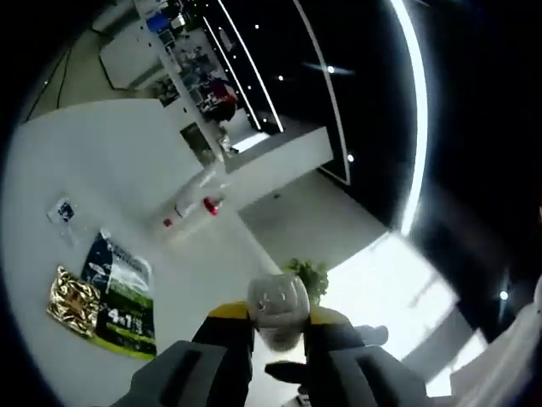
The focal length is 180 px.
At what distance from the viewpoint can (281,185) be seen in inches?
119.85

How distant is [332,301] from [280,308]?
248.3 cm

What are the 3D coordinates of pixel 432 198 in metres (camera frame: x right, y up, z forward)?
(2.086, 0.131, 1.656)

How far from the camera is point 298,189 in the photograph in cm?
364.2

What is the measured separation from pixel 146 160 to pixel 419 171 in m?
2.091

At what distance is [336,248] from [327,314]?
2736 millimetres

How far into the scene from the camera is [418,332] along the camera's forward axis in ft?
4.133

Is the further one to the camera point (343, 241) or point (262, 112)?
point (262, 112)

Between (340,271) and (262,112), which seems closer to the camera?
(340,271)

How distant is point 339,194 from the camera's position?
3.221 metres

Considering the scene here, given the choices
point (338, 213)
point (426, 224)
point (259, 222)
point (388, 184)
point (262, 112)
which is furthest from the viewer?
point (262, 112)

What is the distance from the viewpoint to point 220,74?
164.40 inches

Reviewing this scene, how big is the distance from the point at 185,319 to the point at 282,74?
4.286 meters

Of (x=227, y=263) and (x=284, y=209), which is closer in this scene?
(x=227, y=263)

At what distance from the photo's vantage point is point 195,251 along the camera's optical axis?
1.409ft

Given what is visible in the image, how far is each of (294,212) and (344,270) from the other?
4.512 ft

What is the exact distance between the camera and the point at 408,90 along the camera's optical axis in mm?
1219

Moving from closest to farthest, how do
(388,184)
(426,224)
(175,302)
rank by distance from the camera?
(175,302)
(426,224)
(388,184)

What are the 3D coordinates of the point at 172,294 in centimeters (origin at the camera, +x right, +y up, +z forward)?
(-17.3, -15.0, 25.0)

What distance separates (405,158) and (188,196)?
2477mm

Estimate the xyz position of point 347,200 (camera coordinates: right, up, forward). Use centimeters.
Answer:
(137.1, 6.3, 307.3)

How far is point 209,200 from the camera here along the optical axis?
1.113 feet

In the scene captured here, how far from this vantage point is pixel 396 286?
183.2 cm
